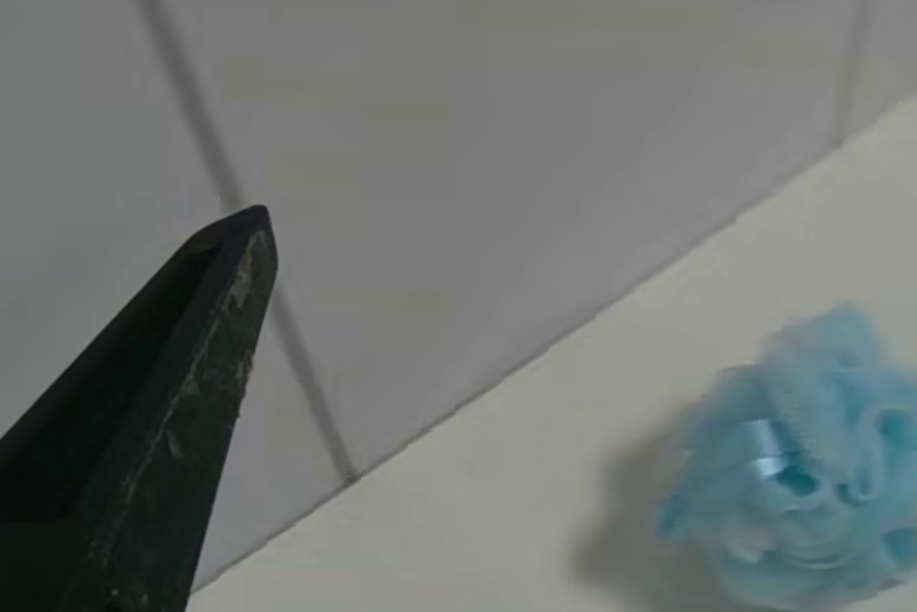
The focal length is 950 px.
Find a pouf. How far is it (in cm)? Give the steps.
Pixel: (816, 464)
Edge pixels: (718, 380), (911, 573)
Apparent size = √((911 − 718)² + (573 − 380)²) = 273 px
Physical size ≈ 11.8 cm
Distance = focal length × physical size ÷ apparent size = 950 × 11.8 ÷ 273 = 41.1 cm
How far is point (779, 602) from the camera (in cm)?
41.9
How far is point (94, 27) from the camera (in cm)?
30.1
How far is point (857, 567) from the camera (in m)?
0.40
